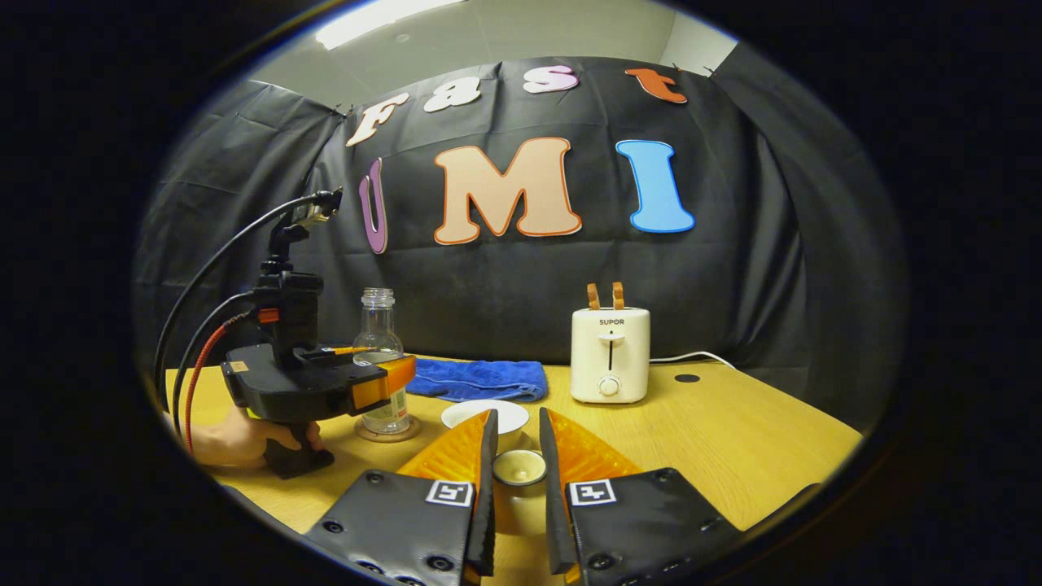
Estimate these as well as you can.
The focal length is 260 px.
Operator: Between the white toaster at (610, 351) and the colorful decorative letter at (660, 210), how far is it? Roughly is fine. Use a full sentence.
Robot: As the crow flies, the colorful decorative letter at (660, 210) to the white toaster at (610, 351) is 41 centimetres.
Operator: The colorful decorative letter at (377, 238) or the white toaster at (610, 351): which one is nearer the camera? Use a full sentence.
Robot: Of the colorful decorative letter at (377, 238) and the white toaster at (610, 351), the one in front from the camera's view is the white toaster.
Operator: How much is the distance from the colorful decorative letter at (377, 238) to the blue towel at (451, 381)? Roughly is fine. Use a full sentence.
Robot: The direct distance between the colorful decorative letter at (377, 238) and the blue towel at (451, 381) works out to 55 centimetres.
